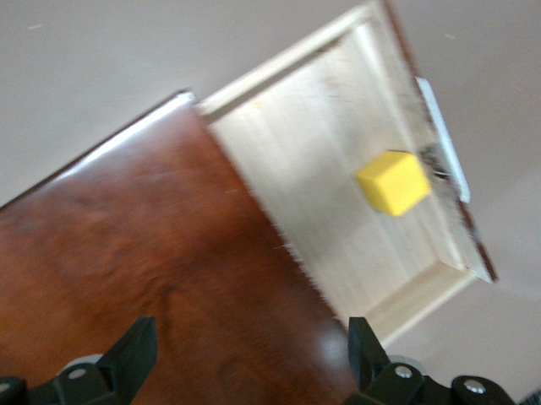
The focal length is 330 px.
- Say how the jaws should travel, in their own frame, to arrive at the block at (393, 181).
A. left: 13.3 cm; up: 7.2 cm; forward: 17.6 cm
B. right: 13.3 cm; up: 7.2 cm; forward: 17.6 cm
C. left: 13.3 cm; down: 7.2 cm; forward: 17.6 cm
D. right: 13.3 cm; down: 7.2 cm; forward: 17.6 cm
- B.
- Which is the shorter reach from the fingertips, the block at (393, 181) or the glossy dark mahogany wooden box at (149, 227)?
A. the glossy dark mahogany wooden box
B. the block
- A.
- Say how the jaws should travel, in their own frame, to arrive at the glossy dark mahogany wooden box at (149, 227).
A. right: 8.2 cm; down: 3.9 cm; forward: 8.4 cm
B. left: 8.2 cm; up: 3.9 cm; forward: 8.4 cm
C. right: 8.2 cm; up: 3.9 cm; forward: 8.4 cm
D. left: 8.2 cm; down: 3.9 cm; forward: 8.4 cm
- B.
